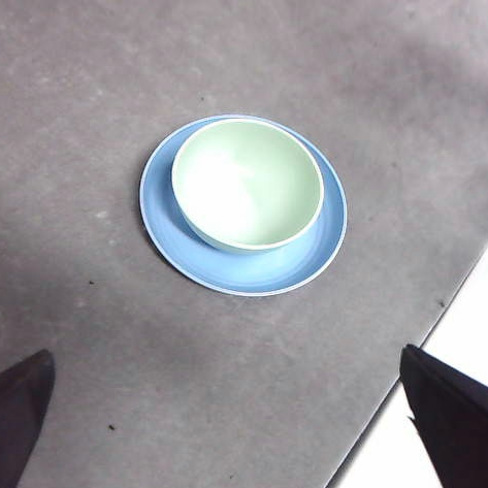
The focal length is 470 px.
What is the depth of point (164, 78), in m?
0.53
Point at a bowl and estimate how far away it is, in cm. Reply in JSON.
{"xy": [246, 180], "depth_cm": 48.2}
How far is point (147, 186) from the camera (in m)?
0.44
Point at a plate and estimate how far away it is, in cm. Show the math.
Position in the image: (280, 270)
Edge pixels: (140, 205), (346, 205)
Apparent size = 346 - 140 = 206 px
Physical size ≈ 20.0 cm
Depth = focal length · physical size / apparent size = 470 · 20.0 / 206 = 45.6 cm
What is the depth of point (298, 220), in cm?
43.7
